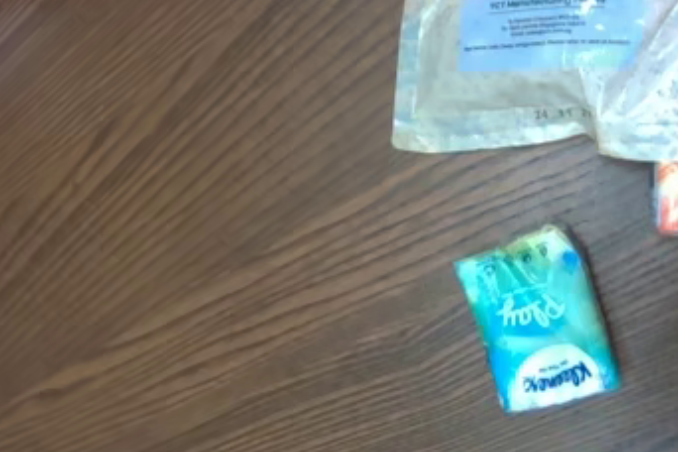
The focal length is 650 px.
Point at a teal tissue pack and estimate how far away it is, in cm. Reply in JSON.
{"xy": [526, 280], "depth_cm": 27.1}
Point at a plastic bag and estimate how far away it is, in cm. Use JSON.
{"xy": [575, 40], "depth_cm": 25.4}
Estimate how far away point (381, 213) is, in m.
0.330
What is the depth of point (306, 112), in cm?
34.1
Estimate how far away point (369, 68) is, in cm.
32.4
